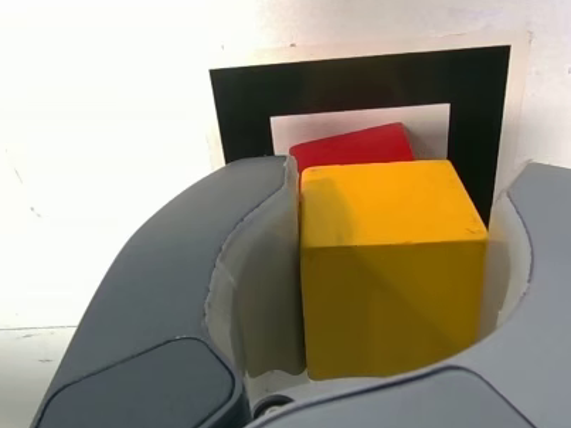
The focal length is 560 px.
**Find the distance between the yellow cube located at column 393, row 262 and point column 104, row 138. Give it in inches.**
Roughly 5.0 inches in a straight line.

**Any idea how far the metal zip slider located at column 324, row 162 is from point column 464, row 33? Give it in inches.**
I can't answer that: there isn't a metal zip slider in the photo.

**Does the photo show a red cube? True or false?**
True.

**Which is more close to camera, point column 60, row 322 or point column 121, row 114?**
Point column 121, row 114 is closer to the camera.

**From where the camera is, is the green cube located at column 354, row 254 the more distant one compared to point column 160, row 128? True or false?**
There isn't a green cube in this view.

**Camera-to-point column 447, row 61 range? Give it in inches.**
It's roughly 7.0 inches from the lens.

